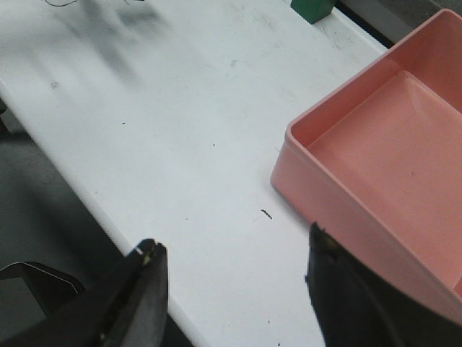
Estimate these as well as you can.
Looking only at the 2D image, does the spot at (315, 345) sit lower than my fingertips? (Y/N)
Y
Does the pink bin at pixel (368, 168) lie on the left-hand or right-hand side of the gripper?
Right
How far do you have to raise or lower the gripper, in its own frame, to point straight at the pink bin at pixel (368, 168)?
0.085 meters down
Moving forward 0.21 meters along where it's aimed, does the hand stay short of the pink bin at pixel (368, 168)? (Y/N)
Y
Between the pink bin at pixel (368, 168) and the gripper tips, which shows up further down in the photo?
The gripper tips
